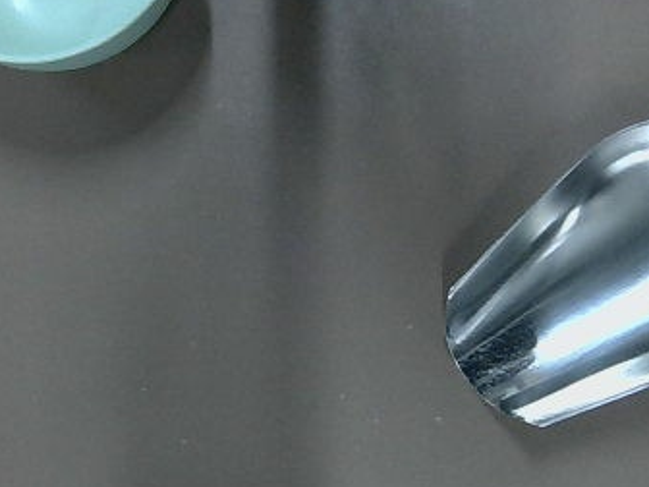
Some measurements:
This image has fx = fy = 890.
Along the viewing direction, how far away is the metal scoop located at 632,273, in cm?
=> Its depth is about 37.2cm.
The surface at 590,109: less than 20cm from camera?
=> No
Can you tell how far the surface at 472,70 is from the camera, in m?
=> Depth: 0.420m.
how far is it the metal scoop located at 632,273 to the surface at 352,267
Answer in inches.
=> It's about 4.7in.
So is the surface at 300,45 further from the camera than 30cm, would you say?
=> Yes
